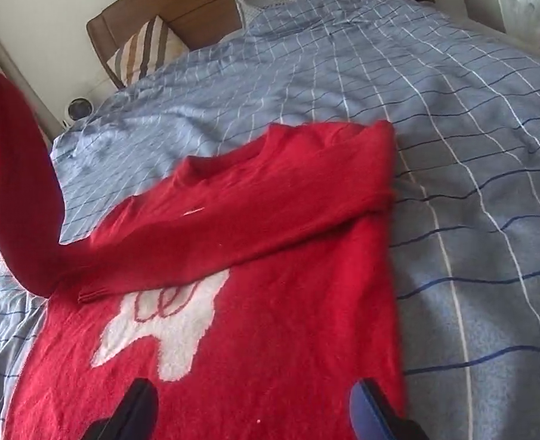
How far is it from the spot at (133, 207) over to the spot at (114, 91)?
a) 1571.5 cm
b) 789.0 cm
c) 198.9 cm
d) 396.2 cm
c

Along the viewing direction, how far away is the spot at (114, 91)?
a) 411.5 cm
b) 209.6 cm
b

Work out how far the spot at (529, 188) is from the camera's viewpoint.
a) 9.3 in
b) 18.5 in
a

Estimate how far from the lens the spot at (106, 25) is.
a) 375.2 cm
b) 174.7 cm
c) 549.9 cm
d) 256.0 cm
b

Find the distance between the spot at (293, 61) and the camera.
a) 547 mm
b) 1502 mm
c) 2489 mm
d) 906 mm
d

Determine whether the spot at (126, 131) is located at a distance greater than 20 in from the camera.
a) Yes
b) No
a

